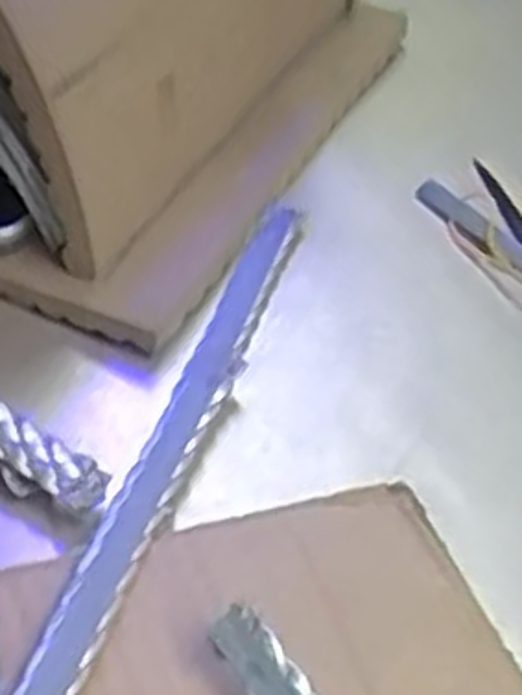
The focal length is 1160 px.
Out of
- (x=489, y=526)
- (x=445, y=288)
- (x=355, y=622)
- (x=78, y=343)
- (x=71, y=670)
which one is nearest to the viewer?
(x=71, y=670)

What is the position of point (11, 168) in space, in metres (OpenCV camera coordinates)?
(-0.072, -0.051, 0.327)

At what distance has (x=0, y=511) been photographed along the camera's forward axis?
28.6 cm

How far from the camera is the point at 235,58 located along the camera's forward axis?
369mm

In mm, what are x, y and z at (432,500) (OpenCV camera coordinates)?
(44, 39, 306)

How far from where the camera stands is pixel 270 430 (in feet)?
1.028

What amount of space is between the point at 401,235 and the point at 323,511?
0.399 feet

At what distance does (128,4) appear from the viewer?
31.8 centimetres

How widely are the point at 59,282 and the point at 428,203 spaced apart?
131 millimetres

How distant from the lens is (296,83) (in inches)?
15.61

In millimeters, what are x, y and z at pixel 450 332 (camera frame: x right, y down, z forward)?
(56, -5, 351)

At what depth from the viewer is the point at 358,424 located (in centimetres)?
32.1

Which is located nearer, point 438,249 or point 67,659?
point 67,659

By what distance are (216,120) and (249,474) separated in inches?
4.80

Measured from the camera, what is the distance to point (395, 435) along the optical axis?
32.0cm

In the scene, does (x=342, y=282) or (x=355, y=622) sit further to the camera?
(x=342, y=282)

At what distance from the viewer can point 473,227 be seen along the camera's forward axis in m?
0.384

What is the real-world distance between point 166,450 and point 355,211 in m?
0.124

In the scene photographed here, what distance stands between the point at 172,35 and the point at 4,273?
3.36 inches

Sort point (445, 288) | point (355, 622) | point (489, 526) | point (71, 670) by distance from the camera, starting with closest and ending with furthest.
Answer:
point (71, 670)
point (355, 622)
point (489, 526)
point (445, 288)

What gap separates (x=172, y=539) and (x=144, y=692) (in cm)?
4.2

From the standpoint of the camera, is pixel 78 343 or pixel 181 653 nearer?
pixel 181 653

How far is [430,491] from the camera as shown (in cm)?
30.9
